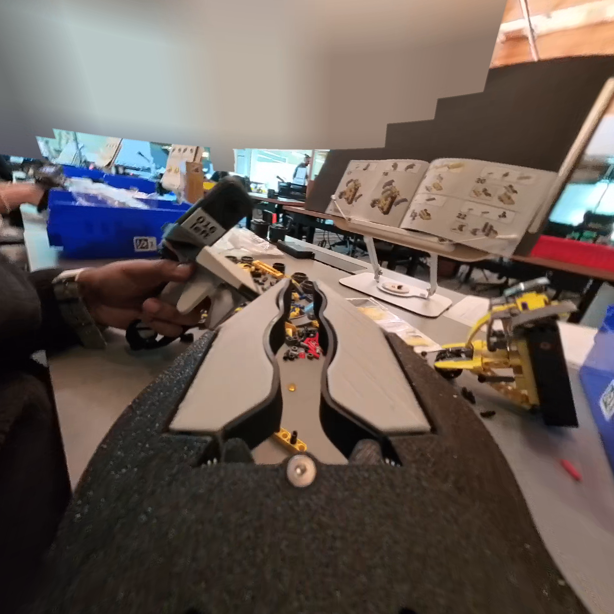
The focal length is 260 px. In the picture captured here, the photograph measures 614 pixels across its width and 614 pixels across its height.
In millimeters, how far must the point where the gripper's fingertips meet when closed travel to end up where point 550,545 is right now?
226

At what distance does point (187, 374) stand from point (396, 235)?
46.5 centimetres

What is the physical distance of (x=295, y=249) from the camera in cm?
75.0

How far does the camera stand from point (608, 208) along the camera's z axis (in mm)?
4561

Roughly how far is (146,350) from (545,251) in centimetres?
185.6

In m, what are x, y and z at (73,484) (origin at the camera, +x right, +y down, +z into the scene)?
(-0.143, 0.108, 0.157)

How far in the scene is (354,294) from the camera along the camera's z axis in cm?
54.6

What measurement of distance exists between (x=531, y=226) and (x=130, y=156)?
19.482 ft

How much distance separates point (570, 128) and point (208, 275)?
1.672 feet

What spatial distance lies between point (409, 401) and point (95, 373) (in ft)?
0.936

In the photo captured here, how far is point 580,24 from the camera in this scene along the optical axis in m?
3.436

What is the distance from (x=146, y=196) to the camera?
697 mm

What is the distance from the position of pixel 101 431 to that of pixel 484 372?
0.368 meters

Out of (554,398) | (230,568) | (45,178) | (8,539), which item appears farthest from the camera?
(45,178)

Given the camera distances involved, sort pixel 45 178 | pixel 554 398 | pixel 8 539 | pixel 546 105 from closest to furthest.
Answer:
pixel 8 539 < pixel 554 398 < pixel 546 105 < pixel 45 178

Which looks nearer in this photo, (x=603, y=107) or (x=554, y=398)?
(x=554, y=398)

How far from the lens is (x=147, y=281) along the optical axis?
245 millimetres

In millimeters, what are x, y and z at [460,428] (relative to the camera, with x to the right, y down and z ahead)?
(38, 30, 64)

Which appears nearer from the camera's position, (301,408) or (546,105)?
(301,408)

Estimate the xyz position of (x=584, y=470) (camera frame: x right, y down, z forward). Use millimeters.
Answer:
(235, 139, 218)

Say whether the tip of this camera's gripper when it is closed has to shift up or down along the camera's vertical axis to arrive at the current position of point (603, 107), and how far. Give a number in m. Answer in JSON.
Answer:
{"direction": "up", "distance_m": 0.246}

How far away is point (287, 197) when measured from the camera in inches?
130.64

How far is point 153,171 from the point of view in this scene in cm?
481.4

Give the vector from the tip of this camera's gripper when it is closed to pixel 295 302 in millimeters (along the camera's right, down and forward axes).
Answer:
(-20, 7, 303)

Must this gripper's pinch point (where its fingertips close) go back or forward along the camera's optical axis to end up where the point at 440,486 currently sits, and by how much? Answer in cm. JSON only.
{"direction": "back", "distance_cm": 10.2}

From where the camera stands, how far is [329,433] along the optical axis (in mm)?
78

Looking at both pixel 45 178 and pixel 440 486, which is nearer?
pixel 440 486
